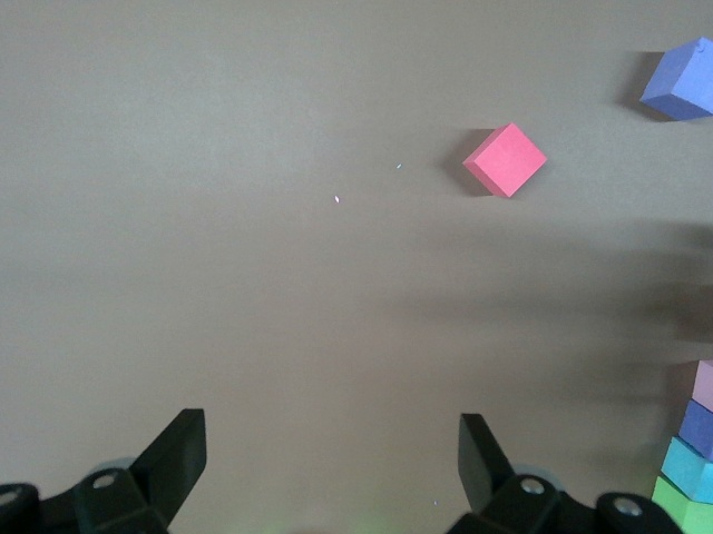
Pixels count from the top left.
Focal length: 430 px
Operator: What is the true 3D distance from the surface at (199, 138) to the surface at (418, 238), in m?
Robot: 0.309
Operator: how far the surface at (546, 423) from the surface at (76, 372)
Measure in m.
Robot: 0.688
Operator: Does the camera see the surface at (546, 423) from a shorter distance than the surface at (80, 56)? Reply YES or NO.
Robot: NO.
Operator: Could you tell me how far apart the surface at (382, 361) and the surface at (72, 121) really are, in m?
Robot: 0.512
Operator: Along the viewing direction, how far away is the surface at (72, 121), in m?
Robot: 0.544
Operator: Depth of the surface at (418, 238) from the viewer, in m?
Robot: 0.571
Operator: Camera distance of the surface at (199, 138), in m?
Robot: 0.547
